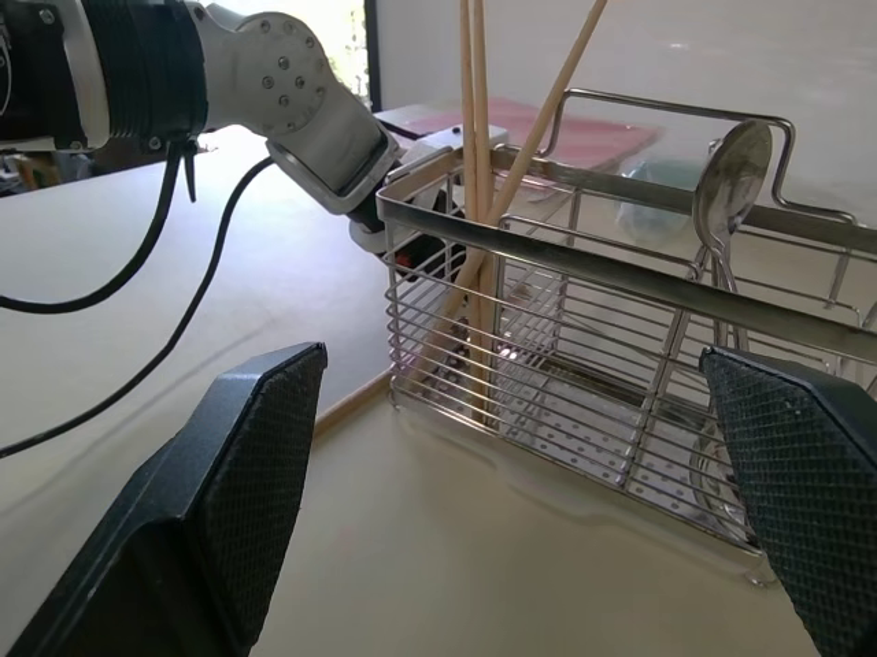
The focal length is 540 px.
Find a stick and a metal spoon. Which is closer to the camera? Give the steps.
Stick: at (470, 267), depth ≈ 29.2 cm
Metal spoon: at (732, 181), depth ≈ 21.4 cm
Comparison: 21.4 < 29.2
Closer: metal spoon
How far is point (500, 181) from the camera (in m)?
0.283
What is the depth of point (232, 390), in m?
0.075
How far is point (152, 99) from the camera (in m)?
0.229
